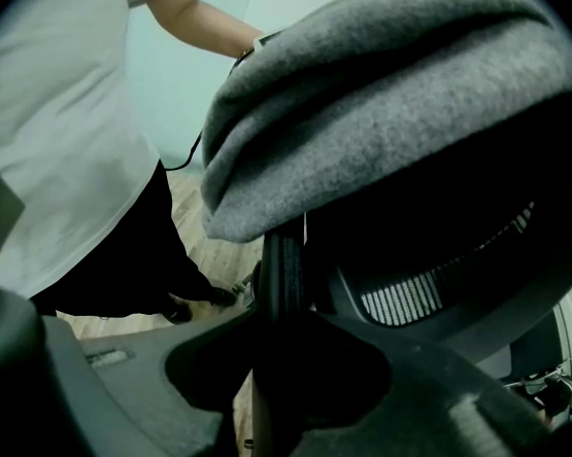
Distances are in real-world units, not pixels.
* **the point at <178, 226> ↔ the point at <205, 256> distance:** 37.7 cm.
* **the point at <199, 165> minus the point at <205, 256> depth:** 35.8 cm.
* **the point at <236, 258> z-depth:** 121.8 cm.
